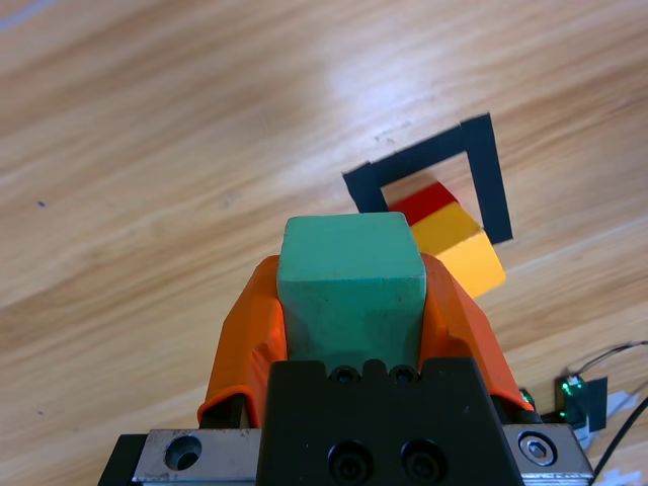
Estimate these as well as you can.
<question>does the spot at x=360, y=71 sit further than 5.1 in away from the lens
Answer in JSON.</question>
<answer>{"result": true}</answer>
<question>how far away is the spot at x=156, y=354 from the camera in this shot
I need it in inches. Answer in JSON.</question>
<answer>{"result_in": 12.9}</answer>
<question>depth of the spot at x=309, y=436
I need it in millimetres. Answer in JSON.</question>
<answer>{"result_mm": 66}</answer>
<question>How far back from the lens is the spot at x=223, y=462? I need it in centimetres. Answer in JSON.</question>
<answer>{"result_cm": 7.3}</answer>
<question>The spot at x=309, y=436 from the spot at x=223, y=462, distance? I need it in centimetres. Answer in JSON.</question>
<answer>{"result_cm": 1.9}</answer>
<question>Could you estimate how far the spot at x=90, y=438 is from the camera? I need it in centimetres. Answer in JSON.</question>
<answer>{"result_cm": 37.0}</answer>
